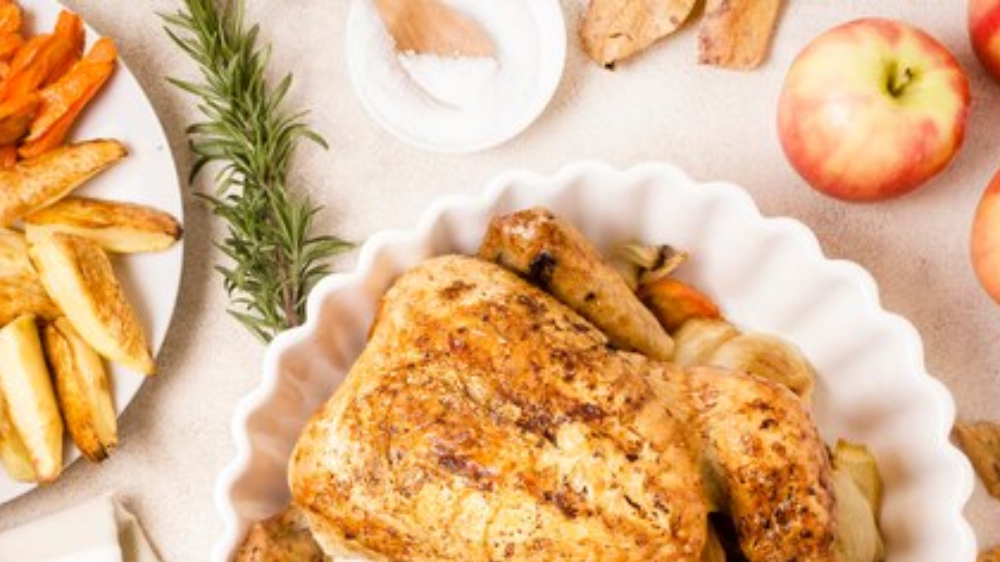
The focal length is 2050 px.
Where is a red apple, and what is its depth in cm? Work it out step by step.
Position in the image: (872, 110)
Edges: (784, 146), (963, 72)
Apparent size = sqrt((963 - 784)^2 + (146 - 72)^2) = 194 px
Actual size: about 7.6 cm
Depth = focal length * actual size / apparent size = 2050 * 7.6 / 194 = 80.3 cm
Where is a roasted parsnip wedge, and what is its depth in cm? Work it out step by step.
Position in the image: (27, 394)
Edges: (5, 325), (51, 479)
Apparent size = sqrt((51 - 5)^2 + (479 - 325)^2) = 161 px
Actual size: about 6.5 cm
Depth = focal length * actual size / apparent size = 2050 * 6.5 / 161 = 82.8 cm
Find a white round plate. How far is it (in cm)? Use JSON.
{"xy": [844, 408], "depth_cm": 79.6}
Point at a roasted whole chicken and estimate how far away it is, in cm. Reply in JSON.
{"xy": [579, 520], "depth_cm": 69.0}
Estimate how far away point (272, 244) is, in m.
0.835
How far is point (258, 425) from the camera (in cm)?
77.2
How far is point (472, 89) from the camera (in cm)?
85.7
